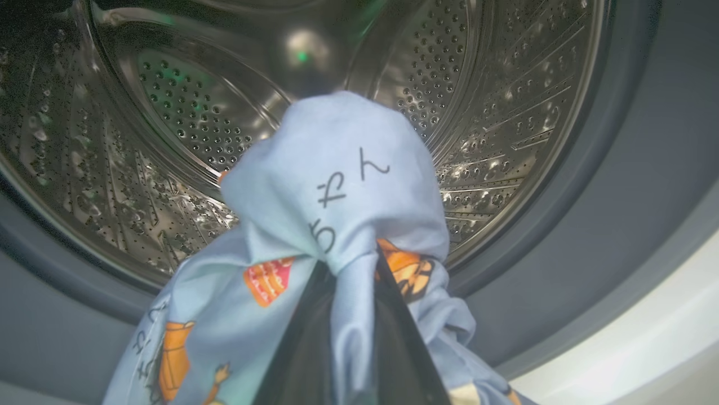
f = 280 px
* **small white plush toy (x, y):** Not in the image
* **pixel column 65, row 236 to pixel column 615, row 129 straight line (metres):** 0.30
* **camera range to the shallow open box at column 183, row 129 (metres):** Can't see any shallow open box
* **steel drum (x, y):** column 185, row 111
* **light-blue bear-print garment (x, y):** column 336, row 168
